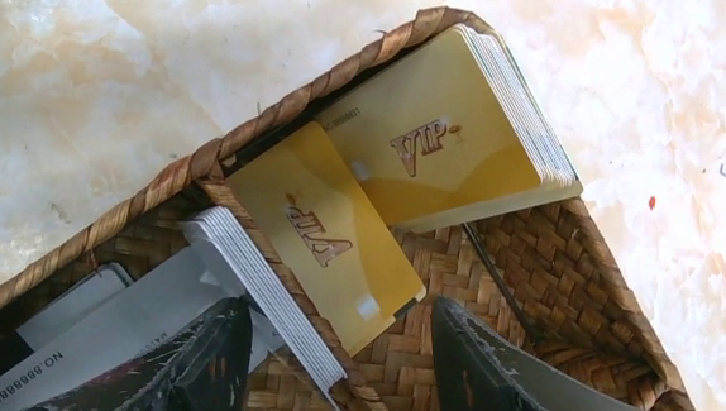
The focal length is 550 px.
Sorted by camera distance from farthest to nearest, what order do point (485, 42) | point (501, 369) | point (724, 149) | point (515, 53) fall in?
point (724, 149) → point (515, 53) → point (485, 42) → point (501, 369)

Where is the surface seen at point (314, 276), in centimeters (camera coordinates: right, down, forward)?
(-1.7, 2.5, 18.8)

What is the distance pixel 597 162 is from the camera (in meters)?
0.288

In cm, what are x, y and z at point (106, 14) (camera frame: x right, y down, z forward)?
(-9.4, -7.0, 20.1)

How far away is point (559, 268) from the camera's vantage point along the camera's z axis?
22.1 centimetres

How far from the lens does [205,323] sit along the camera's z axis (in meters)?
0.120

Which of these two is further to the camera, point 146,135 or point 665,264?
point 665,264

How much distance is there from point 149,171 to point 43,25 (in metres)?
0.061

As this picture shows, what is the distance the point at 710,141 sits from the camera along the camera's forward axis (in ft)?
1.055

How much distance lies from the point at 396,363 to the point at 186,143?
0.127 meters

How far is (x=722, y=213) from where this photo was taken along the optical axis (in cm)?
32.4

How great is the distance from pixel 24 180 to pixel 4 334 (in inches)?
2.26

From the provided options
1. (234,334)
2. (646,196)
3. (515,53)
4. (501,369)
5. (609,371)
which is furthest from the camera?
(646,196)

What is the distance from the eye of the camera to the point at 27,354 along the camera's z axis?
0.523 ft

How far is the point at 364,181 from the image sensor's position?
204mm

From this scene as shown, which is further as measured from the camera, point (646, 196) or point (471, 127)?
point (646, 196)

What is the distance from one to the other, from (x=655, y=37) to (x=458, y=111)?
20.6cm

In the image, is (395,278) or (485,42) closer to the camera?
(485,42)

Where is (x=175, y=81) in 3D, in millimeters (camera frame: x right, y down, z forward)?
(-72, -47, 209)

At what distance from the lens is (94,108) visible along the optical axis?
0.198 metres

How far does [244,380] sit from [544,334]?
169 millimetres

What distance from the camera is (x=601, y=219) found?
0.288 meters
